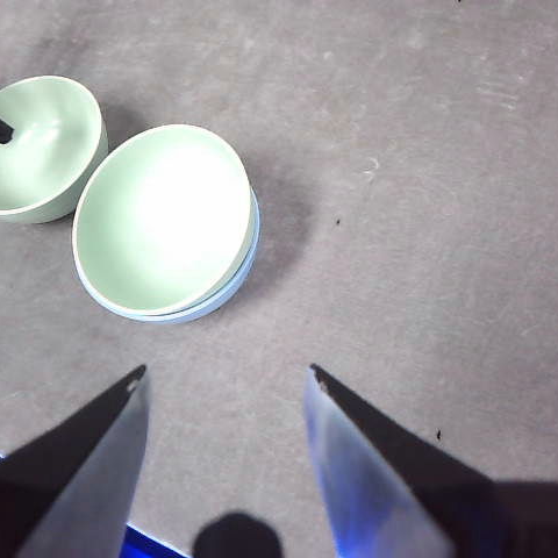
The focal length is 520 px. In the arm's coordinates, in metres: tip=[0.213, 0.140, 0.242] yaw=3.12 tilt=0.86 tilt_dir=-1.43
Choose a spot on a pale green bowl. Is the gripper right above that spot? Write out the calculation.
Pale green bowl: at (29, 179)
Spot straight below the gripper: (291, 482)
Gap right in the picture ≈ -0.225 m
Gap up in the picture ≈ 0.259 m
Picture right, in the arm's axes = (cos(yaw), sin(yaw)) = (cos(3.12), sin(3.12)) = (-1.000, 0.022)
Picture up, in the arm's axes = (-sin(yaw), cos(yaw)) = (-0.022, -1.000)
Move = gap right · picture right + gap up · picture up = -0.225 · (-1.000, 0.022) + 0.259 · (-0.022, -1.000) = (0.219, -0.264) m
Target = tip + move = (0.213, 0.140) + (0.219, -0.264) = (0.432, -0.124) m
Length of the move = √(0.219² + (-0.264)²) = 0.343 m
Lined up (within 0.02 m)? 0.343 ≥ 0.02, so no
